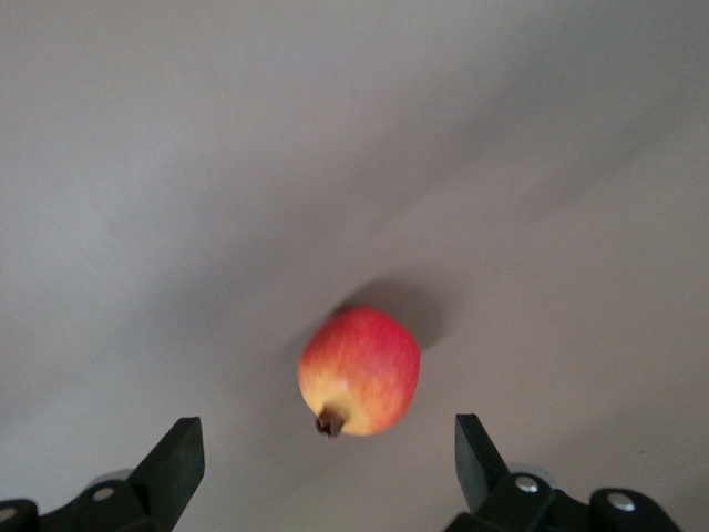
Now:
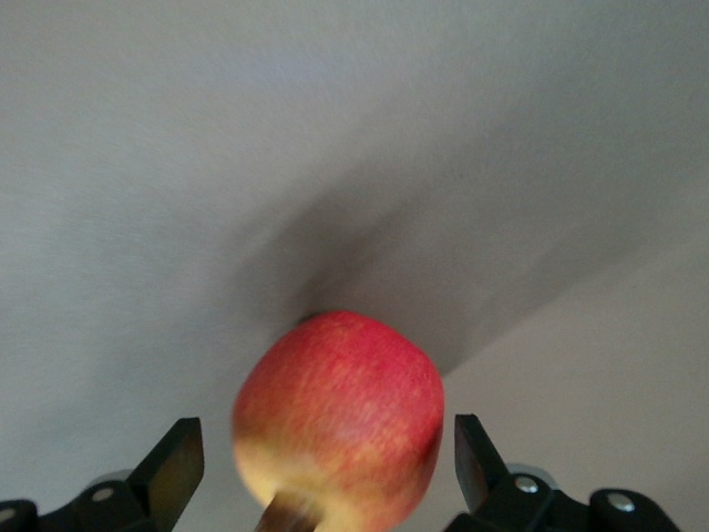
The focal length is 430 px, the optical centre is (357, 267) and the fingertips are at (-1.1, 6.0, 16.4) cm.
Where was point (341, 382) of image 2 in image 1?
[363, 350]
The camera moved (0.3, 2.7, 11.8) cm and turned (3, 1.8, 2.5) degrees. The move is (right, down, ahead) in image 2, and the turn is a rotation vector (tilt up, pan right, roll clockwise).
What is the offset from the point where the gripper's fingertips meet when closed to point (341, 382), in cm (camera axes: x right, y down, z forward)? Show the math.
Match in image 1: (363, 350)
Lens distortion: small
Corrected for the turn = (363, 350) rotated by (-3, -1.8, -2.5) degrees = (354, 374)
Disparity in x = 354 - 341 = 13 px
Pixels from centre = 354 - 357 = -3 px
Depth = (focal length · move right - pixels from centre · move ahead) / disparity = (430 · 0.3 - (-3) · 11.8) / 13 = (129 - (-35.4)) / 13 = 164.4 / 13 = 12.6 cm
Right of the camera = (x - centre x) · depth / focal length = (341 - 357) · 12.6 / 430 = -0.5 cm
Down from the camera = (y - centre y) · depth / focal length = (382 - 267) · 12.6 / 430 = 3.4 cm
From the fingertips = (right, down, depth) - fingertips = (-0.5, 3.4, 12.6) - (-1.1, 6.0, 16.4) = (0.6, -2.6, -3.8) cm
Between the fingers? no
